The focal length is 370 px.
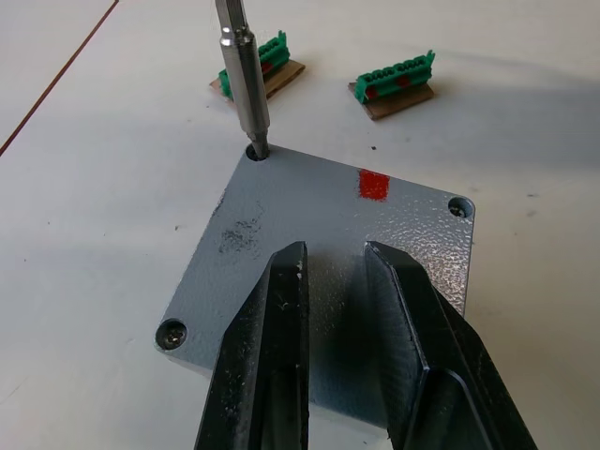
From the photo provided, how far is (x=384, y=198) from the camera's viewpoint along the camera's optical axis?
0.11 meters

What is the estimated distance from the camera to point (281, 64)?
8.32 inches

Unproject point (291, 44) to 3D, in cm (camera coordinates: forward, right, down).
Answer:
(23.2, -0.7, -11.4)

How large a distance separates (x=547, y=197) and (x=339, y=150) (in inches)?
4.20

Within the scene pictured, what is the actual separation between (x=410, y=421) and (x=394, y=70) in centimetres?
18.1

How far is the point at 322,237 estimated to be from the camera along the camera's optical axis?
0.354 ft

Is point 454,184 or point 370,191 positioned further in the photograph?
point 454,184

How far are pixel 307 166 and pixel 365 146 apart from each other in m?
0.09

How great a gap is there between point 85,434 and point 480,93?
0.25 m

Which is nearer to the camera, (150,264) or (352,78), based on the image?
(150,264)

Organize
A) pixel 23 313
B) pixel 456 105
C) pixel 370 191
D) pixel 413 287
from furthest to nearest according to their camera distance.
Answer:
pixel 456 105 → pixel 23 313 → pixel 370 191 → pixel 413 287

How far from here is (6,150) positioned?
185 millimetres

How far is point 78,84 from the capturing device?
209 mm

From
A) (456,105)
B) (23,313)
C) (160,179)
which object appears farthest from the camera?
(456,105)

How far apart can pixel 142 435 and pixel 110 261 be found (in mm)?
71

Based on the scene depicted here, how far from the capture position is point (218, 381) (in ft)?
0.20

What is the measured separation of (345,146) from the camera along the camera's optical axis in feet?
0.64

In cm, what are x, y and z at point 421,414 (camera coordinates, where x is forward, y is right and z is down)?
(6.5, 2.1, 3.4)

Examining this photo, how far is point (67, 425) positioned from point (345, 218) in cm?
12.1

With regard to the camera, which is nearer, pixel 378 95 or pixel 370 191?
pixel 370 191

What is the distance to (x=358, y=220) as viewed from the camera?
110 millimetres

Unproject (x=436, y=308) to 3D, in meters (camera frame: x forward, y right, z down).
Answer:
(0.070, 0.026, 0.016)

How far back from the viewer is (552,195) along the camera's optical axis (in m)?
0.18
